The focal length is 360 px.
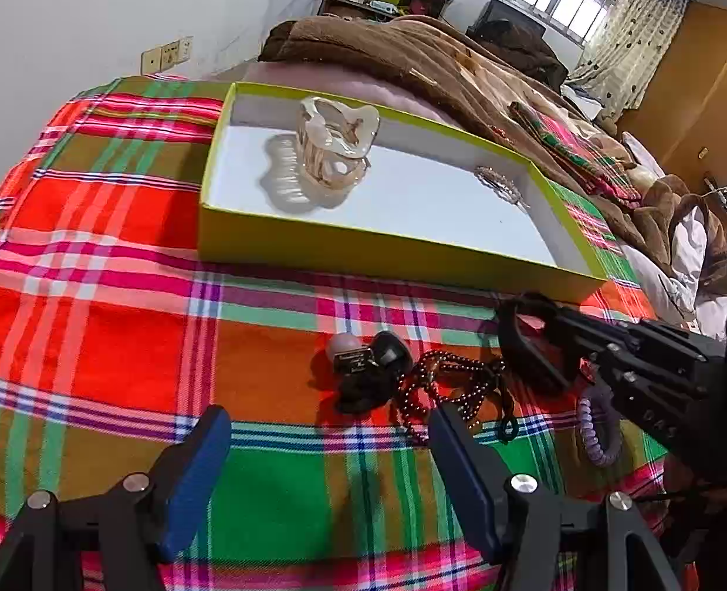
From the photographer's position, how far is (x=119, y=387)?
0.109 meters

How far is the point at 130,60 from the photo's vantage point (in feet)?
2.267

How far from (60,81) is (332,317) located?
2.986 ft

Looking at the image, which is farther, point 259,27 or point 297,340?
point 259,27

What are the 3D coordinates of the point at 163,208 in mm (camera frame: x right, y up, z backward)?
(-104, 48, -166)

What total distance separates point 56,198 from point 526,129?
2.673 ft

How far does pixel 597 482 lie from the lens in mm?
163

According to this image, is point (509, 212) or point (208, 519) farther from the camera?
point (509, 212)

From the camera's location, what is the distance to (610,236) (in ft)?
1.275

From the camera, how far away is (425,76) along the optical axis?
444 mm

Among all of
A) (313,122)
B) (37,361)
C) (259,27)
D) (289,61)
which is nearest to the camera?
(37,361)

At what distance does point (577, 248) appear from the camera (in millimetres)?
265

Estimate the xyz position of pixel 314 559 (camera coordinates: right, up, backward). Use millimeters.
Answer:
(-15, -92, -102)

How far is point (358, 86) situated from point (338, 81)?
26 mm

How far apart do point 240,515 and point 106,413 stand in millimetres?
61

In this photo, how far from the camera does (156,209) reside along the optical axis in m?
0.164

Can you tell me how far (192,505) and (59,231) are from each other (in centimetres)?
15.1

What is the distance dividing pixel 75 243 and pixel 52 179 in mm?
65

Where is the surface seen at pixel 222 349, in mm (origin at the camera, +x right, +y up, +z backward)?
(-56, -21, -135)

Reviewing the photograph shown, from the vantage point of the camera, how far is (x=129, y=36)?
0.632m

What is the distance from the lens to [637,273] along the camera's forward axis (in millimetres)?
530

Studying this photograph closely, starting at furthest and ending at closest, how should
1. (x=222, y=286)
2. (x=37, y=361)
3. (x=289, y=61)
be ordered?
(x=289, y=61) > (x=222, y=286) > (x=37, y=361)
